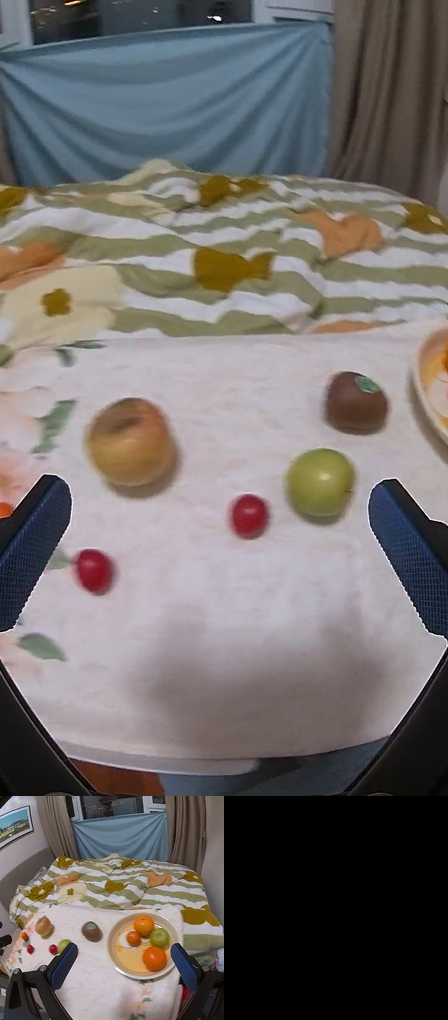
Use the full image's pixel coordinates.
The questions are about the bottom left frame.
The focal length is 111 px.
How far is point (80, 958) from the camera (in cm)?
28.5
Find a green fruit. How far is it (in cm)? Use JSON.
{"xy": [159, 937], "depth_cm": 25.4}
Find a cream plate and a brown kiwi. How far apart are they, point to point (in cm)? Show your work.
Cream plate: pixel (115, 934), depth ≈ 31.6 cm
Brown kiwi: pixel (92, 931), depth ≈ 30.7 cm
Offset across the image ≈ 6.7 cm
Depth offset = 31.6 − 30.7 = 0.9 cm
Distance = √(offset across the image² + depth offset²) = √(6.7² + 0.9²) = 6.8 cm
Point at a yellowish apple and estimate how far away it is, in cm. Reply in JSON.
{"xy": [43, 928], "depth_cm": 31.7}
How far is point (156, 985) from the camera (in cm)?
21.6
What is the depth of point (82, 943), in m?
0.320
